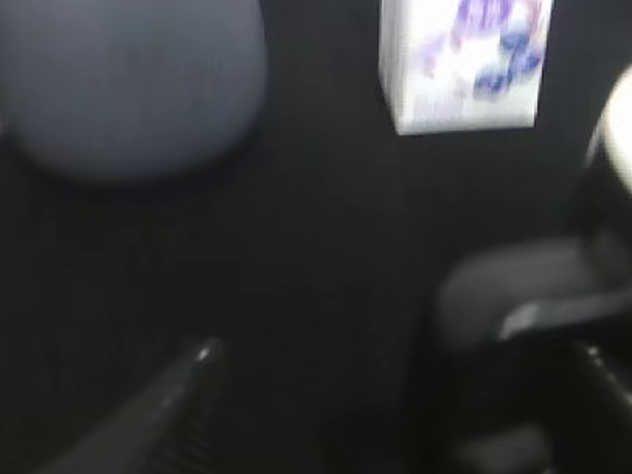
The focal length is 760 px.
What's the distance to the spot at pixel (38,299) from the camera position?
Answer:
Approx. 21 cm.
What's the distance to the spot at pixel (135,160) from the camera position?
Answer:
Approx. 24 cm.
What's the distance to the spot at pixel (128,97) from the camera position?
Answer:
Approx. 23 cm.
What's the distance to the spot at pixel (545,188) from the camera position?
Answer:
Approx. 25 cm.
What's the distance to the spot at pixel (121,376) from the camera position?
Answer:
Approx. 19 cm.
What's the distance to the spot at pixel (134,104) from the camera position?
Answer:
Approx. 23 cm.
